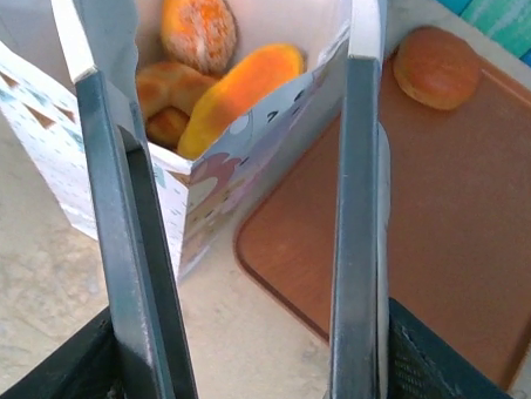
- If a curtain were drawn across the photo starting from the left edge, would the brown board at pixel <499, 178> be hidden before the centre is?
= no
- Reading the photo left to right like a line of English text, do you come to the brown board at pixel <499, 178> before or after the photo's centre?
= after
